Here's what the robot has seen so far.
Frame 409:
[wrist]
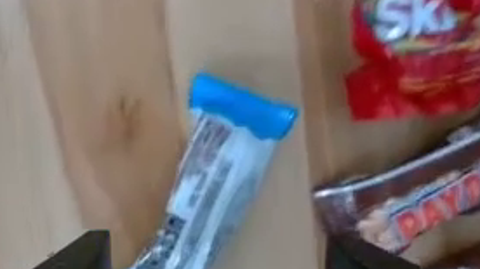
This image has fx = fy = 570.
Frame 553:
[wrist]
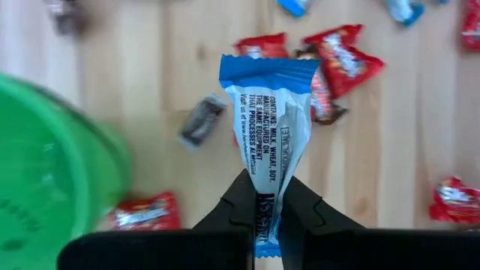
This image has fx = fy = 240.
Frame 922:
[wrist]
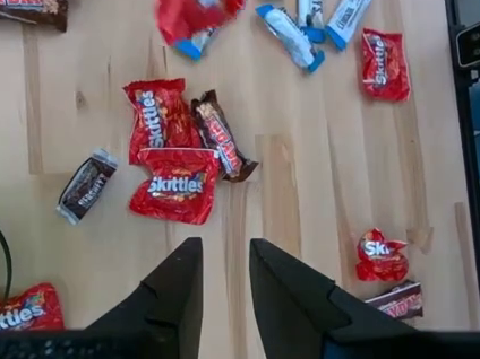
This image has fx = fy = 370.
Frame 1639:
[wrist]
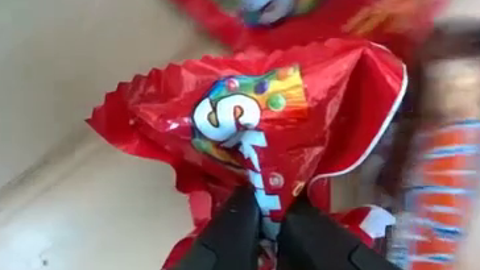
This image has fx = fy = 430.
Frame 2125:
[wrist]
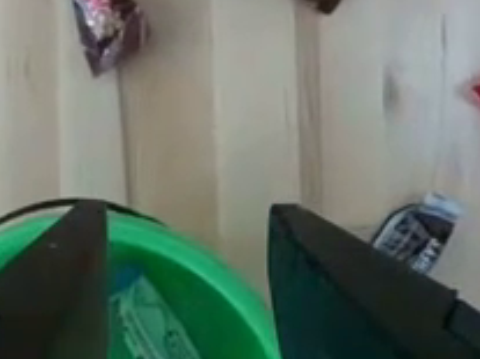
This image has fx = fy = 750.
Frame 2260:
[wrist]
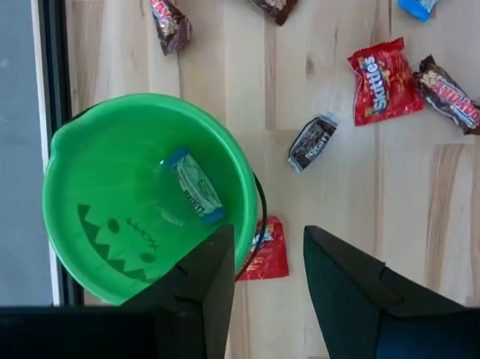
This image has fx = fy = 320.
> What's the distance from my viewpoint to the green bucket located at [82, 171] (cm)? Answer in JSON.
{"estimate_cm": 27.6}
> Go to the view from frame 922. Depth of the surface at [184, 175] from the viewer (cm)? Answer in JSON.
{"estimate_cm": 33.8}
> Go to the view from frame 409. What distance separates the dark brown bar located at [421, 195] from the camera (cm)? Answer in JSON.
{"estimate_cm": 21.0}
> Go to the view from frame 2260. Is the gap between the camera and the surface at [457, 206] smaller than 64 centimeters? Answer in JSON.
{"estimate": true}
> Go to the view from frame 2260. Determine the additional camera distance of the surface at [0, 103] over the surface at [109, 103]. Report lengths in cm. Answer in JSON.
{"estimate_cm": 104.8}
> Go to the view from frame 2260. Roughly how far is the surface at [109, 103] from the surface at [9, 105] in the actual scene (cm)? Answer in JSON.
{"estimate_cm": 134.9}
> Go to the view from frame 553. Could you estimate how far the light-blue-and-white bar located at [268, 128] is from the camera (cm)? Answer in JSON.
{"estimate_cm": 8.1}
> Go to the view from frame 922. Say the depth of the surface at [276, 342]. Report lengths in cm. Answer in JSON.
{"estimate_cm": 8.1}
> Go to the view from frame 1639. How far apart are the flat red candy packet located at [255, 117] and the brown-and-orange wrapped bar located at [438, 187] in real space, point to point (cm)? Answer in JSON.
{"estimate_cm": 5.0}
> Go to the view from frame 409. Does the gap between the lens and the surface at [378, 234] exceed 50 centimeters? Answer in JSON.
{"estimate": false}
